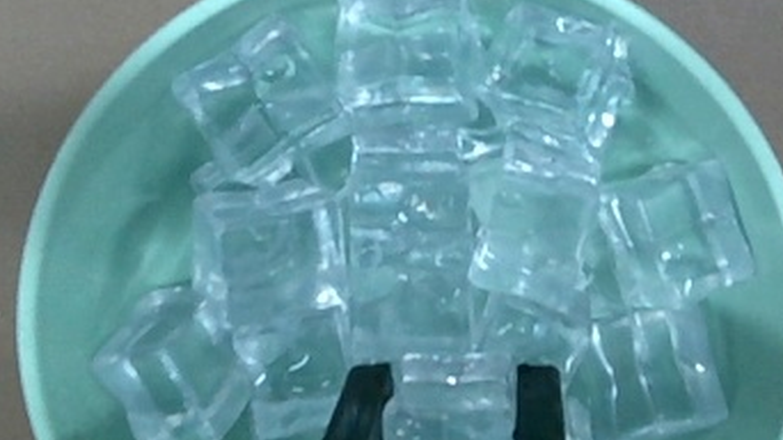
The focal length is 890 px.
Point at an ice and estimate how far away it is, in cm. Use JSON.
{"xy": [177, 381], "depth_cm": 16.5}
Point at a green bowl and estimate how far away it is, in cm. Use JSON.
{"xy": [111, 216], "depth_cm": 15.7}
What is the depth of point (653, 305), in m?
0.17
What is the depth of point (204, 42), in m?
0.15
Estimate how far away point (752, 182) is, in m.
0.15
